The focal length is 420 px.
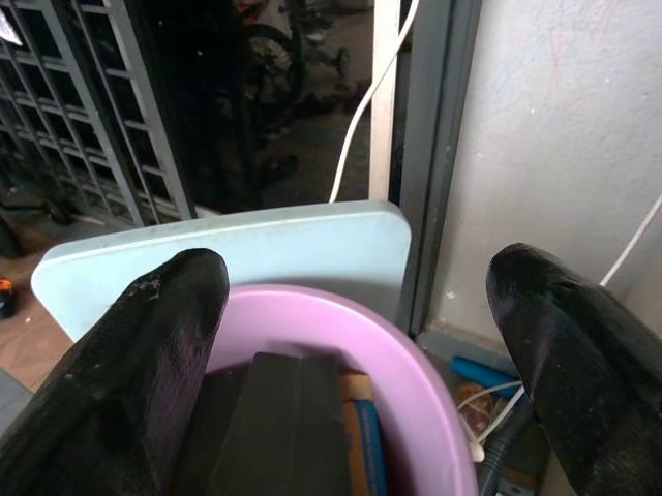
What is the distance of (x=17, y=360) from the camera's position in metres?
1.017

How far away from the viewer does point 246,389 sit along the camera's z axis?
352mm

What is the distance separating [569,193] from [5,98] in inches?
60.27

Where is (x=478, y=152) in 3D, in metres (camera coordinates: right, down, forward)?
(0.235, -0.159, 0.675)

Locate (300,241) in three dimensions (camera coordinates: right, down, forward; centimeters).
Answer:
(-3.1, -0.8, 38.9)

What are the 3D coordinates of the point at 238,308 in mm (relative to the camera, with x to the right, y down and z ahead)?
(-87, 53, 382)

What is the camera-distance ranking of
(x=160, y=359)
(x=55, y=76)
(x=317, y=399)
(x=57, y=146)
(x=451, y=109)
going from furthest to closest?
(x=57, y=146)
(x=55, y=76)
(x=451, y=109)
(x=317, y=399)
(x=160, y=359)

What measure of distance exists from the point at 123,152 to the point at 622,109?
3.708 feet

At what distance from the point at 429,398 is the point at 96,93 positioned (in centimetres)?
108.4

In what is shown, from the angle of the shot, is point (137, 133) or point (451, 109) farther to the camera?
point (137, 133)

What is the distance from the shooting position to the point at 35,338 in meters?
1.061

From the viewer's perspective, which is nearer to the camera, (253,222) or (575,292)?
(575,292)

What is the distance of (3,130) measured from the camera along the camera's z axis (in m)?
1.388

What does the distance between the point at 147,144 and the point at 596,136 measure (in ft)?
3.361

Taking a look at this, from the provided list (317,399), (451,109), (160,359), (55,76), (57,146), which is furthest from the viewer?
(57,146)

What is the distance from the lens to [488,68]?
0.592m

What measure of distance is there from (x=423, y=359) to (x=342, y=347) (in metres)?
0.085

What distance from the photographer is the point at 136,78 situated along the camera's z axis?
0.923 metres

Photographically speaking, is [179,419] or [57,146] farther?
[57,146]

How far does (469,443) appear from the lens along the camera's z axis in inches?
10.83

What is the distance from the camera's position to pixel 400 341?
1.094ft

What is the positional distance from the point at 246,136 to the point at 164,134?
19.6 centimetres

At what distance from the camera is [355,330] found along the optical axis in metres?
0.363
